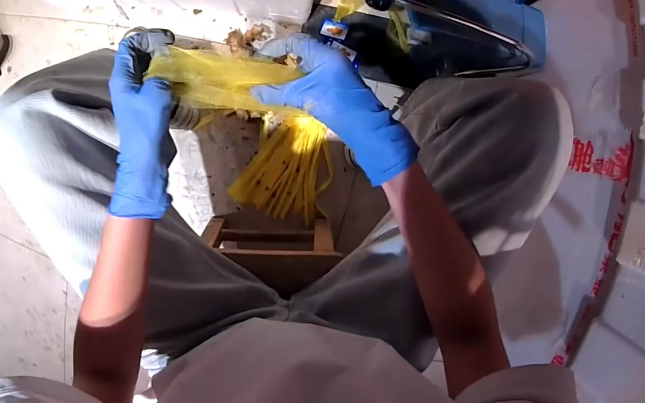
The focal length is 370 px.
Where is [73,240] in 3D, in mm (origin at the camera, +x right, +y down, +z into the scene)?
(-233, 44, 294)

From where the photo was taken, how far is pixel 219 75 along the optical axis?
30.9 cm

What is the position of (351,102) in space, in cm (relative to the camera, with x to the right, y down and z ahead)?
(2.4, -7.6, 28.1)

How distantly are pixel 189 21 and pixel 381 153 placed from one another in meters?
0.61

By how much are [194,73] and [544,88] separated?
1.095 ft

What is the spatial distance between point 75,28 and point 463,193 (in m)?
0.85

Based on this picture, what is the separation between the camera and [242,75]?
1.035 ft

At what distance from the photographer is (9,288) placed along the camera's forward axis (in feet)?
2.44

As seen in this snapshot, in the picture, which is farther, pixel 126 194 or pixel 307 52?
pixel 307 52

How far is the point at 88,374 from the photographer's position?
0.26 metres

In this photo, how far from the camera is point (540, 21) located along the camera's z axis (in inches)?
18.40

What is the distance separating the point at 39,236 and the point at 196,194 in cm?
45.6

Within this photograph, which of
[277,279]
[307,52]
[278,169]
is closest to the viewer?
[307,52]

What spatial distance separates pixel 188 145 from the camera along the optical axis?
0.72 meters

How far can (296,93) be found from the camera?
0.29m

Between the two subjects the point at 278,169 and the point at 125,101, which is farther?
the point at 278,169

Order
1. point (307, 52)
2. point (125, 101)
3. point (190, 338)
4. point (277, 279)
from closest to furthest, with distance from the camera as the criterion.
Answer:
point (125, 101)
point (307, 52)
point (190, 338)
point (277, 279)

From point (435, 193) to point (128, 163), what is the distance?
0.836 ft

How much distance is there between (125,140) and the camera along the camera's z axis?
0.861 ft

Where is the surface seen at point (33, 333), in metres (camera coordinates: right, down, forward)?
(-0.774, 0.410, 0.756)

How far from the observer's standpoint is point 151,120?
26.2 centimetres

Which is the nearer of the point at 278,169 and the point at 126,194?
the point at 126,194

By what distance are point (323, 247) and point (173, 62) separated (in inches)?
15.84
